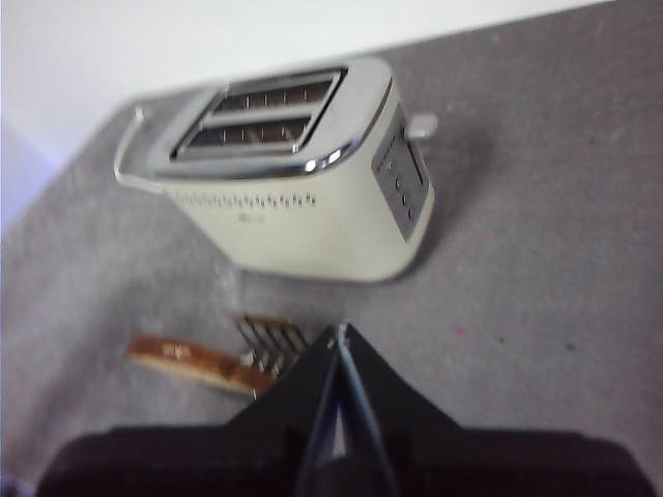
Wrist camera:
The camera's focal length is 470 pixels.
- How far is the bread from me, looking through this camera? Answer in mm.
- 337 mm
- The toaster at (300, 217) left of the gripper? Write 1 for yes and 0 for no.
- 1
- Identify whether the rack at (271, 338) is left or right of the gripper in the image.
- Left
- From the tips of the fingers, how far forward along the approach axis is the rack? Answer in mm.
- 306 mm
- Along the approach direction, how far is the toaster past the fingertips? Answer in mm.
- 287 mm
- how far sideways is the bread from the tool tip
Answer in mm.
- Left: 107 mm
